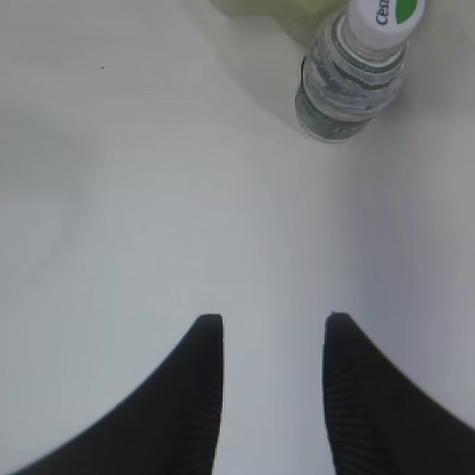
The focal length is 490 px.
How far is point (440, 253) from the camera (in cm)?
39.0
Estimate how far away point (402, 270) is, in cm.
38.9
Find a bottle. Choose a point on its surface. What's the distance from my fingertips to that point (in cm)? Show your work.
Where the fingertips would meet: at (274, 364), depth ≈ 12.0 cm
Bottle: at (352, 71), depth ≈ 25.9 cm
Forward = object depth - fingertip depth = 25.9 - 12.0 = 13.9 cm
Right of the fingertips ≈ 4.5 cm
Down from the fingertips ≈ -11.5 cm
Straight-line distance = √(forward² + right² + down²) = √(13.9² + 4.5² + (-11.5)²) = 18.6 cm
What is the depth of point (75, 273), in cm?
39.1
